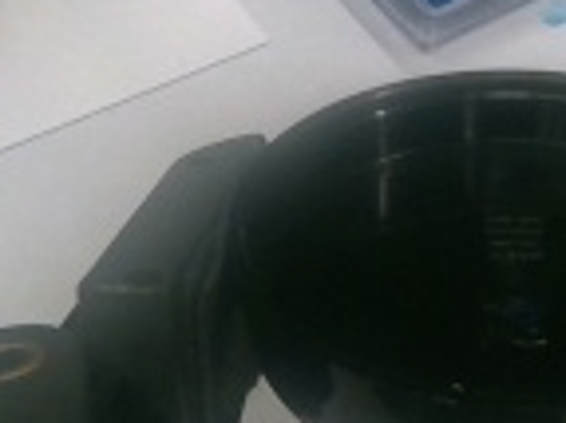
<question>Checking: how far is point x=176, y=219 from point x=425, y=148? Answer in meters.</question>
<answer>I get 0.037 meters.</answer>
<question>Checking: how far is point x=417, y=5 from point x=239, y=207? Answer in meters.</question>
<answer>I get 0.119 meters.</answer>
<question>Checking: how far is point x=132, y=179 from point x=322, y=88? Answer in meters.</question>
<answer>I get 0.046 meters.</answer>
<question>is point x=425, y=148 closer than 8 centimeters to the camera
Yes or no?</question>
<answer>no</answer>
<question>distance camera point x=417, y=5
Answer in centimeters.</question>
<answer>The depth is 19.2 centimeters.</answer>
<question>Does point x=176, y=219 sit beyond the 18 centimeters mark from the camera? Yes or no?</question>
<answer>no</answer>
